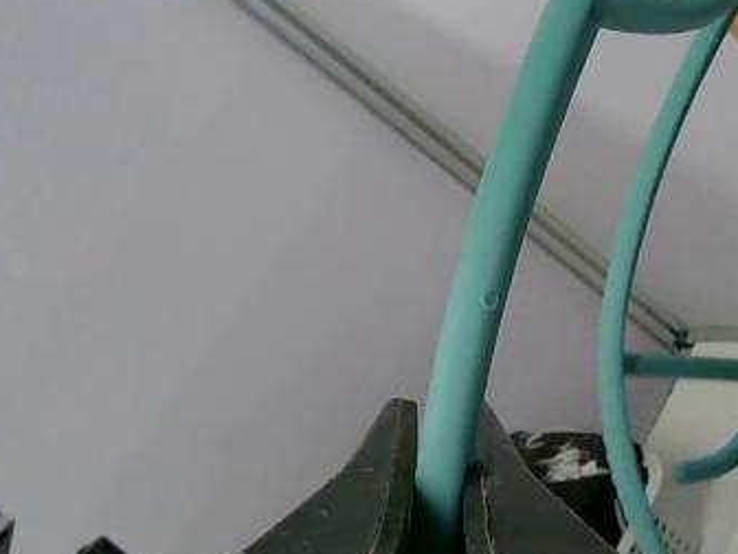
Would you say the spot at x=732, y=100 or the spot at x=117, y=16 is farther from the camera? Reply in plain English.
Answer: The spot at x=117, y=16 sits farther back.
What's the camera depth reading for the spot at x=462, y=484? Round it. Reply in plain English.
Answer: 10 centimeters from the camera.
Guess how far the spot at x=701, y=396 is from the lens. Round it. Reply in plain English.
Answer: 89 centimeters.
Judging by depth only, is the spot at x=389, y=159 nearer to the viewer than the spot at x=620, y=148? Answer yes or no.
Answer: No.
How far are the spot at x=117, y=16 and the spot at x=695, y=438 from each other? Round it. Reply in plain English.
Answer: Roughly 71 centimeters.
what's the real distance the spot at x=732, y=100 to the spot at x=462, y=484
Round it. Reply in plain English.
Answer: Around 60 centimeters.
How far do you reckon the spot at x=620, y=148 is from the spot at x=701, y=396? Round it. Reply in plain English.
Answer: approx 31 centimeters
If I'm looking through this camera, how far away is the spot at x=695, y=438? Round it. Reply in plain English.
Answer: Roughly 86 centimeters from the viewpoint.
